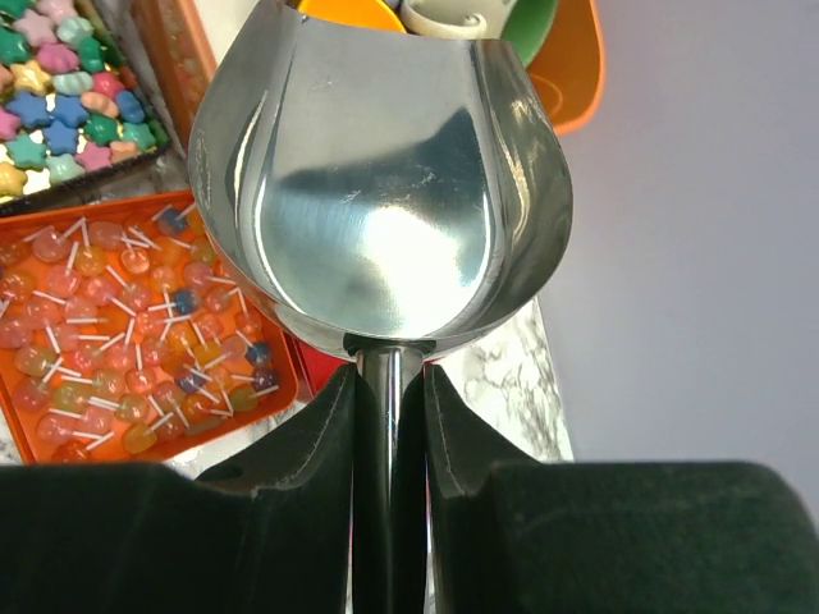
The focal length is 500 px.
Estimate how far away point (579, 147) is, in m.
0.56
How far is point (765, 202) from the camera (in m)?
0.44
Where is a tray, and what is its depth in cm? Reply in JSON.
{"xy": [35, 450], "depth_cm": 35.0}
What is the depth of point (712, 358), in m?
0.52
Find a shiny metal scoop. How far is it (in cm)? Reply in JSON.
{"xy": [379, 173], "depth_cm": 15.4}
